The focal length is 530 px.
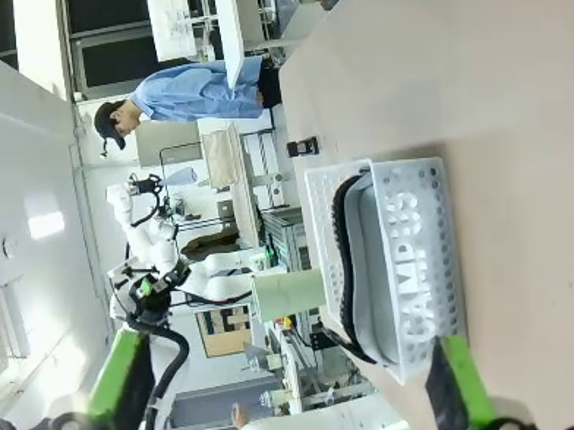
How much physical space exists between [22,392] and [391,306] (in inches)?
121.01

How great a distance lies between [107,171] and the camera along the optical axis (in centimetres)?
497.5

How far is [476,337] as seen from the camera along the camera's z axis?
0.458m

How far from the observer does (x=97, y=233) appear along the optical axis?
5.000 meters

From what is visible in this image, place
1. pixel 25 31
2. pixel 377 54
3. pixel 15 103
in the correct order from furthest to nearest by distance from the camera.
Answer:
pixel 25 31 > pixel 15 103 > pixel 377 54

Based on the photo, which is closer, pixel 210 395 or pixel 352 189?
pixel 352 189

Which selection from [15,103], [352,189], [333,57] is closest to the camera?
[352,189]

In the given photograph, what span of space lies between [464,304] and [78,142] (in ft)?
16.321

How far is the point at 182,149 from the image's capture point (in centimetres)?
481.2

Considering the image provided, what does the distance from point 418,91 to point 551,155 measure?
0.660 feet

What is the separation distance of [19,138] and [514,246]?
387.7 cm

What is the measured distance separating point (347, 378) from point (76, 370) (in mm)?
2294

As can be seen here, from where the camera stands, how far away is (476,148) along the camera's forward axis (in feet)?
1.327

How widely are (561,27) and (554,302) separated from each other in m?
0.182

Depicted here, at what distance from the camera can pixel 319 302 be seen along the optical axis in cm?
95.0

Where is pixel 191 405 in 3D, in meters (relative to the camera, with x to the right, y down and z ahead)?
(-0.760, 1.559, 4.069)

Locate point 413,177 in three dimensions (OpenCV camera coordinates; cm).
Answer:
(11.2, -3.2, 46.0)

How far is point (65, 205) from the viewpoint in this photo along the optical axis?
14.431ft

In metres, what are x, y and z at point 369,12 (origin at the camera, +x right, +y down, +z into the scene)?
(0.096, -0.229, 0.566)

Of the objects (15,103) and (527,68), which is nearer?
(527,68)

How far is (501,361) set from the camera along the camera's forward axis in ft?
1.361

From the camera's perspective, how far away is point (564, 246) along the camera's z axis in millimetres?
313
